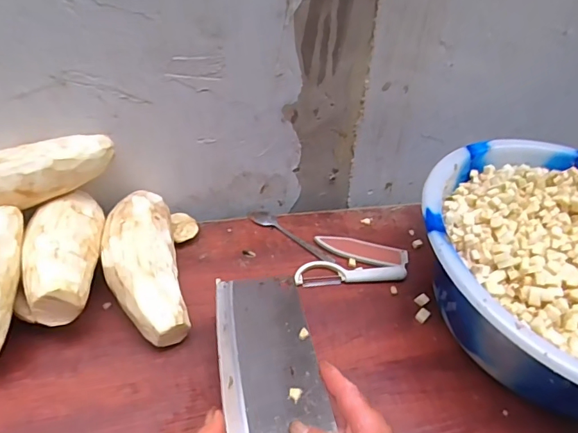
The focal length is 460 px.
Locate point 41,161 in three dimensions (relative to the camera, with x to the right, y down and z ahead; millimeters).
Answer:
(-246, -55, 458)

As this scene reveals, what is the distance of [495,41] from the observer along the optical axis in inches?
23.75

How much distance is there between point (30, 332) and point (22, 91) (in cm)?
24.3

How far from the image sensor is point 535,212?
0.531 meters

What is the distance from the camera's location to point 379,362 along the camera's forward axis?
491 millimetres

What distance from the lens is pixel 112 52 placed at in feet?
1.550

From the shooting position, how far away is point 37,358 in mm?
444

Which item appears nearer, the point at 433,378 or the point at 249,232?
the point at 433,378

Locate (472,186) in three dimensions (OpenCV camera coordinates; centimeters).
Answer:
(22.3, -3.7, 56.0)

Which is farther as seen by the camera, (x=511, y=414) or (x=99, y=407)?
(x=511, y=414)

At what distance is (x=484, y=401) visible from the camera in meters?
0.469

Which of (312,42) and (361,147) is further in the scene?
(361,147)

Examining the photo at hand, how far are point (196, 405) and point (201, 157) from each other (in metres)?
0.291

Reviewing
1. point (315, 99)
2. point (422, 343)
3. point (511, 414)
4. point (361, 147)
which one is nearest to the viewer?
point (511, 414)

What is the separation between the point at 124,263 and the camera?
17.91 inches

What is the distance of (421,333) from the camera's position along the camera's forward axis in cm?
52.2

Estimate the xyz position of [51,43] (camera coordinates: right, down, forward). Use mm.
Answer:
(-232, -169, 451)

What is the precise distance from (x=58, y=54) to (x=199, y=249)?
0.259 m

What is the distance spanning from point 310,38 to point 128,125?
228 millimetres

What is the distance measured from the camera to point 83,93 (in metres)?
0.485

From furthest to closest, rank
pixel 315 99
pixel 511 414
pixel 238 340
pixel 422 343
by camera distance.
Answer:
pixel 315 99 → pixel 422 343 → pixel 511 414 → pixel 238 340

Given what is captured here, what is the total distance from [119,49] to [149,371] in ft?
1.069

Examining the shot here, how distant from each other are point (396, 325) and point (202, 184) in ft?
0.979
